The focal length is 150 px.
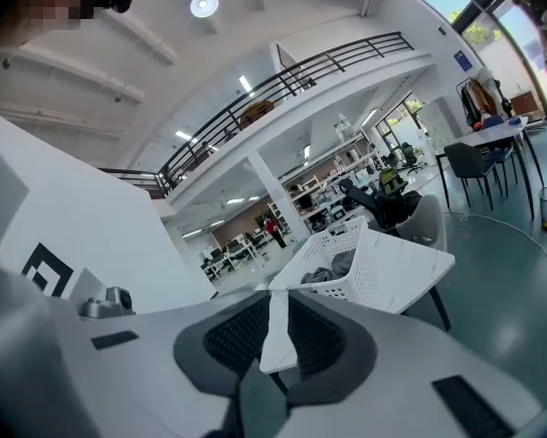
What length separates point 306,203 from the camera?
11.149 ft

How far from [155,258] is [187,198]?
104.77 inches

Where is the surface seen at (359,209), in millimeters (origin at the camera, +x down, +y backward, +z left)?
(-181, -2834, -1756)

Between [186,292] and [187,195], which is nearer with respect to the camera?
[186,292]

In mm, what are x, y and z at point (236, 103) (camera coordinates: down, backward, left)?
(-2709, -2996, 882)

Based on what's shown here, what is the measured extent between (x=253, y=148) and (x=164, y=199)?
2.70 meters

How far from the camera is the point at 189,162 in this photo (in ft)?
12.16

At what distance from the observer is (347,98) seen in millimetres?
2424

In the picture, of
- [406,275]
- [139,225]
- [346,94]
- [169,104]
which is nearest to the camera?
[406,275]

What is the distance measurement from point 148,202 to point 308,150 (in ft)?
15.29

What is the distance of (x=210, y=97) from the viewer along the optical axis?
4191mm

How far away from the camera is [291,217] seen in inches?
119.71

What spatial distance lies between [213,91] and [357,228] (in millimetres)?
6015

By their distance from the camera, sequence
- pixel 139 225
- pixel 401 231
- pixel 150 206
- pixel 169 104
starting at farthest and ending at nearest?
1. pixel 169 104
2. pixel 150 206
3. pixel 139 225
4. pixel 401 231

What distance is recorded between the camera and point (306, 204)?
134.04 inches

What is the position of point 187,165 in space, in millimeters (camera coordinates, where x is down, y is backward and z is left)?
(-1484, -3821, 2423)

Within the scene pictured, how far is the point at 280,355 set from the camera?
41.6 centimetres

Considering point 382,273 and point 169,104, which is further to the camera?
point 169,104

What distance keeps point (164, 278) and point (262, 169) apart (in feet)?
8.21

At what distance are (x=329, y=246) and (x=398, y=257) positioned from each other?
302mm

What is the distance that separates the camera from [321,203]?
9.664 feet

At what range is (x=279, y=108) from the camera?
2.59 m

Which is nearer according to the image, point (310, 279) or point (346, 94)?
point (310, 279)
